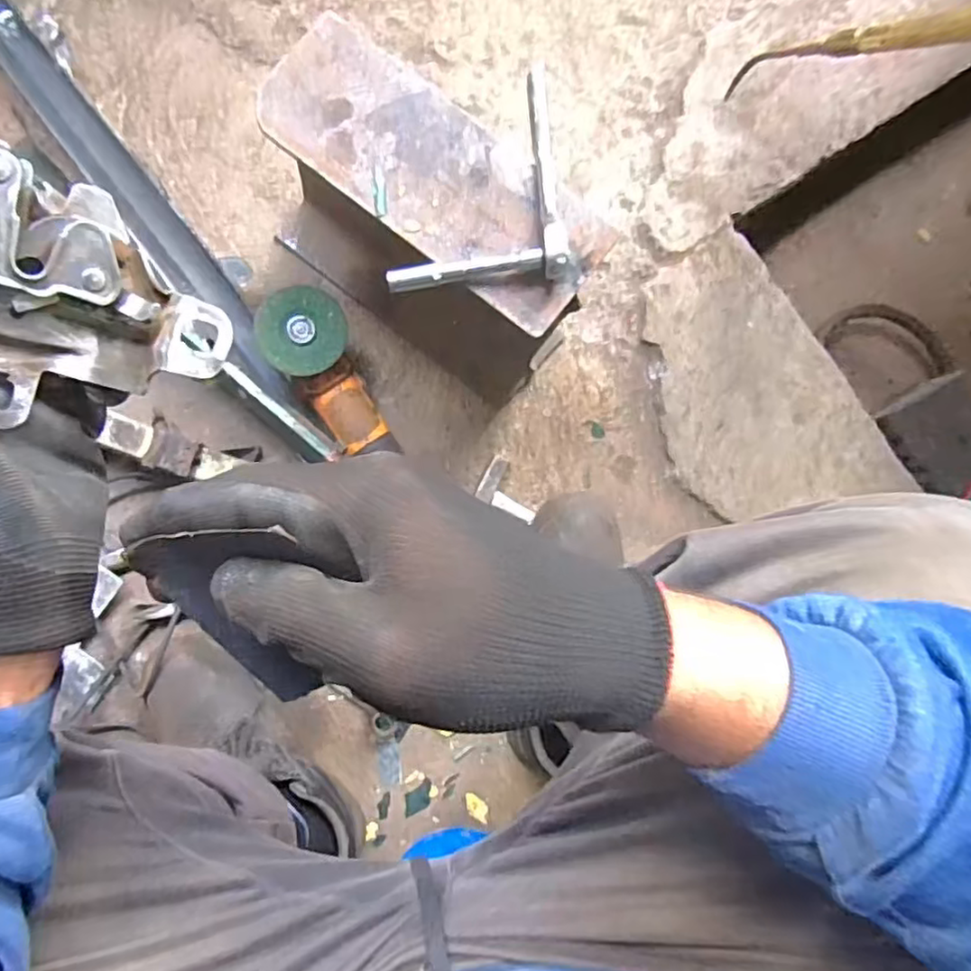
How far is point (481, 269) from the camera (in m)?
0.522
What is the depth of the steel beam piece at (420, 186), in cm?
67.4
